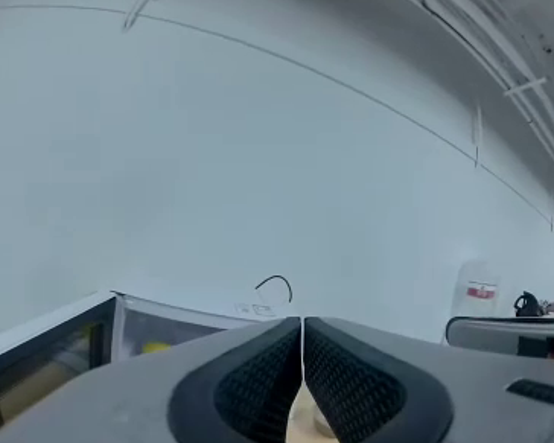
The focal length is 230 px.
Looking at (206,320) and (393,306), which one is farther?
(393,306)

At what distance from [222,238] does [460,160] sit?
1.735 metres

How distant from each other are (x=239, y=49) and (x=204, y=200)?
753 mm

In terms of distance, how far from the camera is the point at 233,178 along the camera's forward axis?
0.944m

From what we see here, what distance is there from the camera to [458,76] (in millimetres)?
1436

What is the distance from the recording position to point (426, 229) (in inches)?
49.50

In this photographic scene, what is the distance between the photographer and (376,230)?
1144mm

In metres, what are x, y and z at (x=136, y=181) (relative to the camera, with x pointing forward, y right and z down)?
(0.837, -0.561, -0.150)

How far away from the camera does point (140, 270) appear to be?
0.841 metres

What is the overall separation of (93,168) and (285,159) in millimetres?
812

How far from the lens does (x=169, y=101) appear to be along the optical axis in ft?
2.835

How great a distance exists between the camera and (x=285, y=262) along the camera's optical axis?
1005 mm

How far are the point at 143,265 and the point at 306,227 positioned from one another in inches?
27.63

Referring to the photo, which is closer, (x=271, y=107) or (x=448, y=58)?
(x=271, y=107)

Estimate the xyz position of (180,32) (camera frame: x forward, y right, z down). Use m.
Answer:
(0.859, -0.480, -0.889)

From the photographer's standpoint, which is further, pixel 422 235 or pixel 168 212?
pixel 422 235

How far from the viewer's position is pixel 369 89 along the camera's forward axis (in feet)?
3.756
